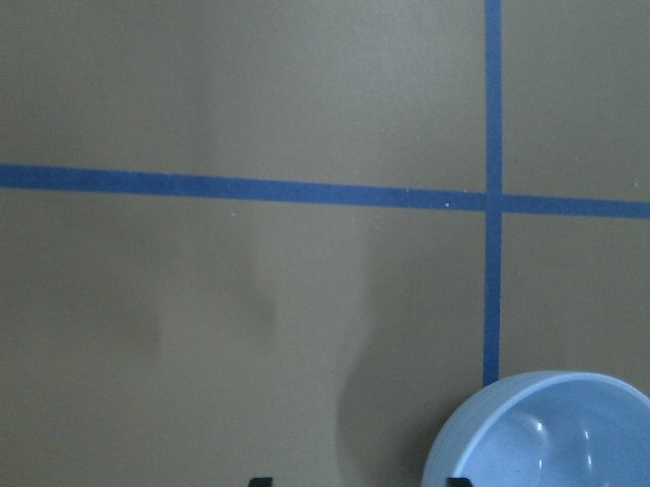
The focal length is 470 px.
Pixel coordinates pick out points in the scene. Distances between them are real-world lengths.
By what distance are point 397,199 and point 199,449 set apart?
0.156 metres

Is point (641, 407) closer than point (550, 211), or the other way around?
point (641, 407)

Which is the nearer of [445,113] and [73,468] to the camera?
[73,468]

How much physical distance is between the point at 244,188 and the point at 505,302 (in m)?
0.155

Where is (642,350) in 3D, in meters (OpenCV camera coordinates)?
(0.194, 0.064, 0.286)

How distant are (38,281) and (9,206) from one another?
0.112 feet

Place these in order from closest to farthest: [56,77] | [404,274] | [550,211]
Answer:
[56,77], [404,274], [550,211]

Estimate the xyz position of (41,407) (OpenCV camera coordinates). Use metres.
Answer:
(-0.124, 0.071, 0.205)

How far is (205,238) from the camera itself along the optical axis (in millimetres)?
221

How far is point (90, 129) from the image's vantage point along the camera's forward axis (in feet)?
0.683

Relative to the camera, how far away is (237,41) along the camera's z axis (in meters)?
0.223

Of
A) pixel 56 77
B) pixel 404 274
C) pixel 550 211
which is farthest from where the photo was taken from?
pixel 550 211

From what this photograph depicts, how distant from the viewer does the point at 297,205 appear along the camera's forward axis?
231mm

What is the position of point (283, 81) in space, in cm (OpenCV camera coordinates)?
(-2.0, -8.0, 22.9)

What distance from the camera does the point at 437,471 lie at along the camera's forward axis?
20.6cm

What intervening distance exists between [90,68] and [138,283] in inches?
3.85

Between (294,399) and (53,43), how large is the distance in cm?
19.6

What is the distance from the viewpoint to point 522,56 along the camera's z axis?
262 mm

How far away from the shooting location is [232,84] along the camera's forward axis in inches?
8.79

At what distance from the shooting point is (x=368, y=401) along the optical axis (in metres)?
0.242

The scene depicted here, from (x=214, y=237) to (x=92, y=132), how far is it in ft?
0.230

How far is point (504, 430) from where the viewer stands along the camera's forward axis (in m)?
0.252

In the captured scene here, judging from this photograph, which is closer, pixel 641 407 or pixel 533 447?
pixel 641 407
